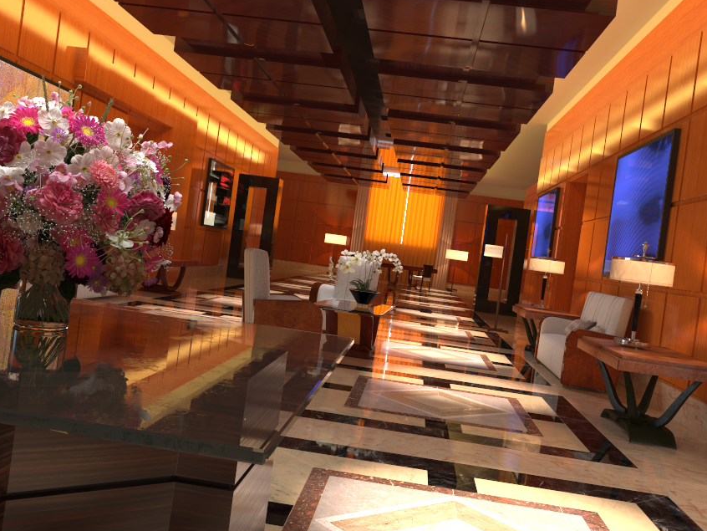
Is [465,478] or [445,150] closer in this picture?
[465,478]

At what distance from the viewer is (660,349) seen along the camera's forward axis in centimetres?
582

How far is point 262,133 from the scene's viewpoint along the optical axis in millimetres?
20446

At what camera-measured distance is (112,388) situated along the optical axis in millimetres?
1416

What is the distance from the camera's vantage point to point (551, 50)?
7339 mm

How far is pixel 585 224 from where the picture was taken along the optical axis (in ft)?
34.3

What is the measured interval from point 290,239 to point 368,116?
41.4ft

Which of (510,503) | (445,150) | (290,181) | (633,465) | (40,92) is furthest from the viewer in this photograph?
(290,181)

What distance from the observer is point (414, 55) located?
818 cm

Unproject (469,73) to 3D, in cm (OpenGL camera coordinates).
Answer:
(141, 234, -900)

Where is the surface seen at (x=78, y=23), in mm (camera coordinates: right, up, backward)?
(-3486, 3058, -9316)

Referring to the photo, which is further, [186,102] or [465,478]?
[186,102]

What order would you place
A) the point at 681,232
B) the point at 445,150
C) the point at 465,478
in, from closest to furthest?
the point at 465,478 → the point at 681,232 → the point at 445,150

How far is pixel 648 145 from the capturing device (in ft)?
25.2

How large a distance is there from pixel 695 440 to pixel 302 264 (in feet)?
79.5

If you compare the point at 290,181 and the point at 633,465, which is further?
the point at 290,181

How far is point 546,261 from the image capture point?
9550 millimetres

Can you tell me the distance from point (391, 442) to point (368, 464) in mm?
510

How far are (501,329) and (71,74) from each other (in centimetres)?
766

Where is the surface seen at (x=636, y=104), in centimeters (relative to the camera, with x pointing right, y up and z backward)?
(328, 187, -858)

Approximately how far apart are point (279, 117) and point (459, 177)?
7186 mm

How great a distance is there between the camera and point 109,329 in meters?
2.15

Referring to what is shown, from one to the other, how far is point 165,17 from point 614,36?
18.2ft
